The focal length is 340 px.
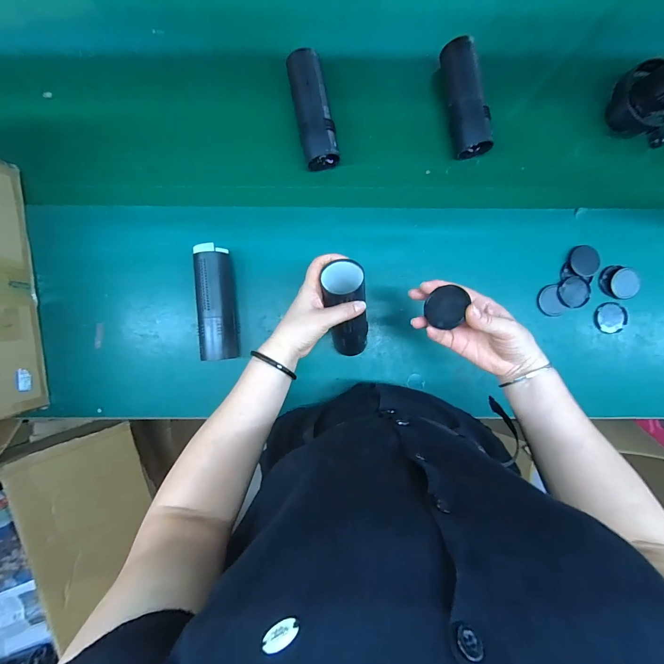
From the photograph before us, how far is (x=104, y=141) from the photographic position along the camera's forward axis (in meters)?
0.56

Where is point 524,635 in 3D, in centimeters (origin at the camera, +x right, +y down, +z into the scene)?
(8.5, 13.3, 15.1)

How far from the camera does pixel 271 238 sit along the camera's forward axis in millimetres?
557

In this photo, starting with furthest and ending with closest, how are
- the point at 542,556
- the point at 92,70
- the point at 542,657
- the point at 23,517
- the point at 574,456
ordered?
the point at 92,70, the point at 23,517, the point at 574,456, the point at 542,556, the point at 542,657

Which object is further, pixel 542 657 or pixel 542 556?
pixel 542 556

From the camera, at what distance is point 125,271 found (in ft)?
1.82

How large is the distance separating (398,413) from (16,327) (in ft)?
1.86

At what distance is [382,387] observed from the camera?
44.5cm

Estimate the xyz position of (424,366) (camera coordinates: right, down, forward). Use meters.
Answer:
(0.153, 0.056, 0.566)

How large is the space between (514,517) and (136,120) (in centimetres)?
72.9

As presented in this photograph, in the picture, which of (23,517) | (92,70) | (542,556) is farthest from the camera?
(92,70)

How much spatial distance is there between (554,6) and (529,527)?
1029mm

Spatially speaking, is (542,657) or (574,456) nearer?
(542,657)

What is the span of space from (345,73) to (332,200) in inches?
8.41

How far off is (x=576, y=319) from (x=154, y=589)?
640 millimetres

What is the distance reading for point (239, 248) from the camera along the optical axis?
55.4cm

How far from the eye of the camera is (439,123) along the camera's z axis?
0.56 metres

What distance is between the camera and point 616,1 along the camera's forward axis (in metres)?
0.70

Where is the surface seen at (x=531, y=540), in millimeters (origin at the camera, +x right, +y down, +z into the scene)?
(106, 110, 181)

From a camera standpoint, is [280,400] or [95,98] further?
[95,98]

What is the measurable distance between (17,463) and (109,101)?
591 mm

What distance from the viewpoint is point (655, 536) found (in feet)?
0.97

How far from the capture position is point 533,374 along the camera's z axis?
1.226 feet
